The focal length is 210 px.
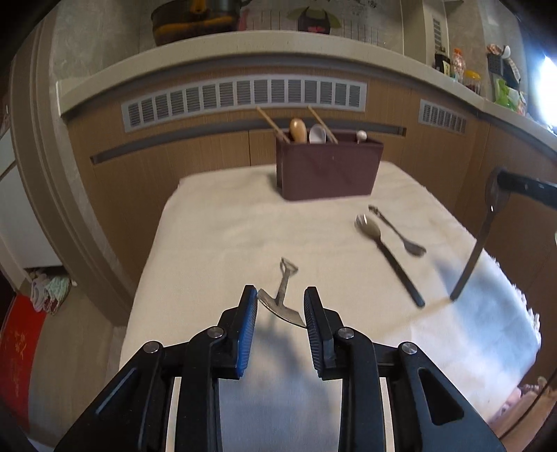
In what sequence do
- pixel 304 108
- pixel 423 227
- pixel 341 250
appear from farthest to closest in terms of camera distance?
1. pixel 304 108
2. pixel 423 227
3. pixel 341 250

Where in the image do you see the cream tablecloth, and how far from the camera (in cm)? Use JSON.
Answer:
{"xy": [226, 226], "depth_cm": 31.2}

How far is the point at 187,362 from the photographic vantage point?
0.188 feet

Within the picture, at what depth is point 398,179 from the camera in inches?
16.98

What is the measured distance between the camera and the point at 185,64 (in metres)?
0.315

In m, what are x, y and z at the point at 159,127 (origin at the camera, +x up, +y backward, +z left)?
(0.251, -0.395, 0.279)

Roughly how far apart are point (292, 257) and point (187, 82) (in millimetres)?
429

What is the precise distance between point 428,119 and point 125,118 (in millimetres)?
833

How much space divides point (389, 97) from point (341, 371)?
61.2 cm

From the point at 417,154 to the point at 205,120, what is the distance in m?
0.615

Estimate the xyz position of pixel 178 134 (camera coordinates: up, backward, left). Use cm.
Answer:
(23.7, -42.3, 23.8)

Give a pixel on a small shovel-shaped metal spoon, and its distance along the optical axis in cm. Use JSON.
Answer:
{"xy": [280, 299], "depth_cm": 20.5}

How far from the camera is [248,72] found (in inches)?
14.24

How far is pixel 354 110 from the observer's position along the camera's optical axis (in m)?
0.446

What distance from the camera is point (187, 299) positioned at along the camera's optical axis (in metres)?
0.213

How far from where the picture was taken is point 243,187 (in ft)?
1.341

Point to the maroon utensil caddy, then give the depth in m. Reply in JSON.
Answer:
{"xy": [329, 170], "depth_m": 0.335}

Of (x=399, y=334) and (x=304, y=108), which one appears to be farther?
(x=304, y=108)

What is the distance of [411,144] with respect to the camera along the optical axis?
1.694ft

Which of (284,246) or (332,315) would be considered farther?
(284,246)
